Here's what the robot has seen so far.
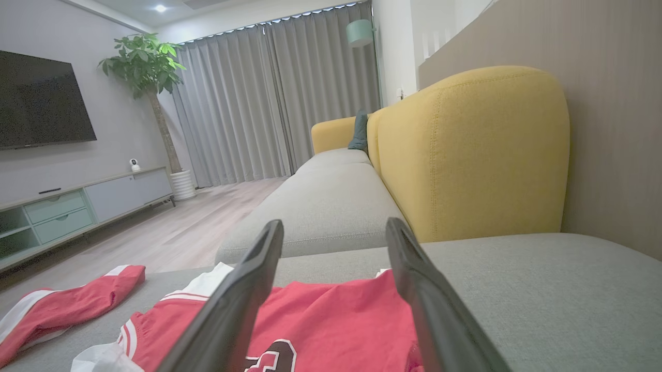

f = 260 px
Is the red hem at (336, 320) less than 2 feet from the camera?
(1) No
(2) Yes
(2) Yes
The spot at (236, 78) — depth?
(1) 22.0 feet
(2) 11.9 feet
(2) 11.9 feet
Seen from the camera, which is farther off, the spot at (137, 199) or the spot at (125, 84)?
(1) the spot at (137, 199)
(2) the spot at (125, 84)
(2) the spot at (125, 84)
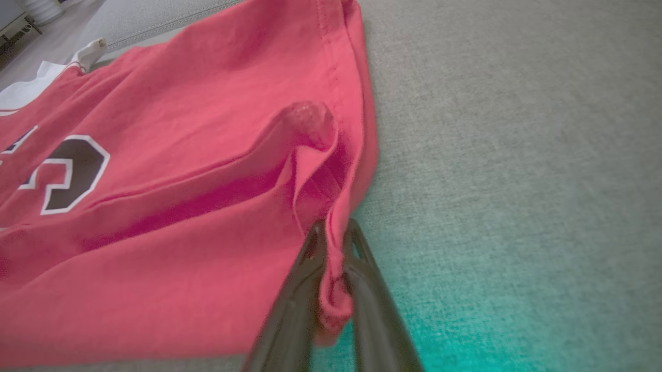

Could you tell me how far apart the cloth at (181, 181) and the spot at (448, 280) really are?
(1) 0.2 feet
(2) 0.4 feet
(2) 0.4 feet
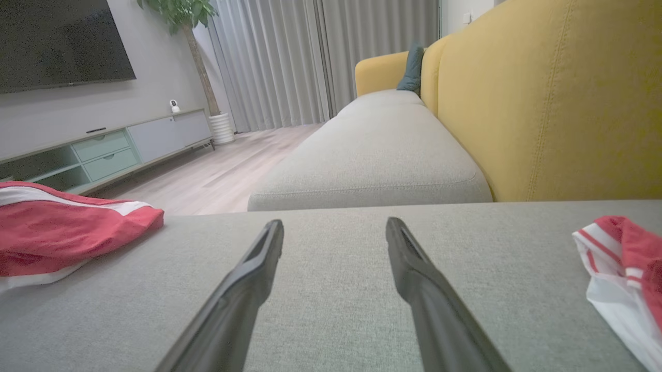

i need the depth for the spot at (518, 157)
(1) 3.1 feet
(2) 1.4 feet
(2) 1.4 feet
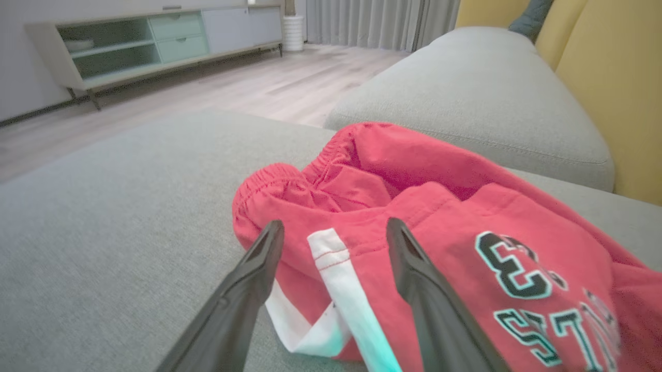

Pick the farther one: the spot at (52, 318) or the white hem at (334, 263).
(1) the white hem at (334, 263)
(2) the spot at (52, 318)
(2) the spot at (52, 318)
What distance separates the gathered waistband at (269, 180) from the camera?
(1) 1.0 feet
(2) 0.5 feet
(2) 0.5 feet
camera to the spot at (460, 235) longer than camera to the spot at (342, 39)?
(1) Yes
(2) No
(2) No
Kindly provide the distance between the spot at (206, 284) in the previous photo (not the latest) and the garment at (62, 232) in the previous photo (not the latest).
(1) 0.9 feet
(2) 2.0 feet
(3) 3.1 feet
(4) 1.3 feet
(1) 0.9 feet
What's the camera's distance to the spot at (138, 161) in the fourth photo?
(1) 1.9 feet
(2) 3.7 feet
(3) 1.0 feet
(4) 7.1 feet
(3) 1.0 feet
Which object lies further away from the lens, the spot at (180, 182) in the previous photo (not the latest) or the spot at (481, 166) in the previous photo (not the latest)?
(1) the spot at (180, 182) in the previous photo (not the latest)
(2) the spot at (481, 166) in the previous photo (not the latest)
(1) the spot at (180, 182) in the previous photo (not the latest)
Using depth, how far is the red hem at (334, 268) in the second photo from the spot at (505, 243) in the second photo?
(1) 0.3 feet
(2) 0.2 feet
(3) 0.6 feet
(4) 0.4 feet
(2) 0.2 feet
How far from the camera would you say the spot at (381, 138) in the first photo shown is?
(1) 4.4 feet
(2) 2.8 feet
(1) 4.4 feet
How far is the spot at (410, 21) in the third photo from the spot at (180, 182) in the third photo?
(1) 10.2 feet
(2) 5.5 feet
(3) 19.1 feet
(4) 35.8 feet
(1) 10.2 feet
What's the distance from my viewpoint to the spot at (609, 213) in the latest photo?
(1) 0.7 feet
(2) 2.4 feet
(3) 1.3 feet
(1) 0.7 feet
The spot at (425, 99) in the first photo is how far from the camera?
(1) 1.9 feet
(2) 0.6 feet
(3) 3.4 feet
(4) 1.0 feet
(1) 1.9 feet
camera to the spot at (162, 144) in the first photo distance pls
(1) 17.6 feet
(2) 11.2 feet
(2) 11.2 feet
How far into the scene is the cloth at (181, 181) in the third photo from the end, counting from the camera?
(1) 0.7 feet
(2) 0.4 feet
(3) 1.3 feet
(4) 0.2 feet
(2) 0.4 feet
